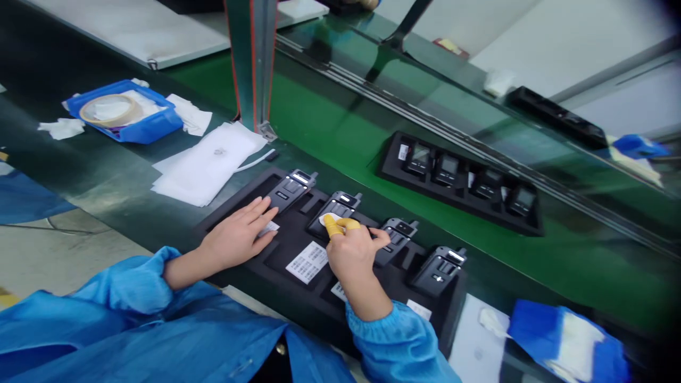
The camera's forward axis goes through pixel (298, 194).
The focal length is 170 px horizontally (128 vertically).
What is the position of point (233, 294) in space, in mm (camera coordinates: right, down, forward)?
(-107, 219, 282)

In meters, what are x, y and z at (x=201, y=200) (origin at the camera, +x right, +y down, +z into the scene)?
(-0.186, 0.017, 0.329)

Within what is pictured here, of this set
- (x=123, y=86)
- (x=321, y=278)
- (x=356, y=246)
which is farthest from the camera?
(x=123, y=86)

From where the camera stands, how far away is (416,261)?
0.339 metres

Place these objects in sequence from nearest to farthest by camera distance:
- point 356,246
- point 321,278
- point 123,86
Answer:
point 356,246
point 321,278
point 123,86

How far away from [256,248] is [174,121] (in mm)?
376

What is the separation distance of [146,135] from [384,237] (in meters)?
0.487

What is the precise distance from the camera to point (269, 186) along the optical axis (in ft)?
1.109

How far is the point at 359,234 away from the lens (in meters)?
0.253

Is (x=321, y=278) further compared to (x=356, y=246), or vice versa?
(x=321, y=278)

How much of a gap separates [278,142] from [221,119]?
0.152 meters

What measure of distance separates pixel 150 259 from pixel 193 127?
1.161 ft

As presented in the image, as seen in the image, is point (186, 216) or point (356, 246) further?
point (186, 216)

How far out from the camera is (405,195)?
425mm

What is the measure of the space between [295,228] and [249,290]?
5.94 inches

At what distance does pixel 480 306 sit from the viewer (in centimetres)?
35.4

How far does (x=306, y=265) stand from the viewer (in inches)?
12.19

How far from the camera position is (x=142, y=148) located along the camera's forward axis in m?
0.357

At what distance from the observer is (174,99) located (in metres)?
0.385

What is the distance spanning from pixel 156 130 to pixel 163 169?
10.6cm

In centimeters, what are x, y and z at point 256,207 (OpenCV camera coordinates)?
(-7.5, 3.0, 29.9)

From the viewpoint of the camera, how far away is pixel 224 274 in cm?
28.5

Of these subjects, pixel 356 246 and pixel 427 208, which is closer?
pixel 356 246
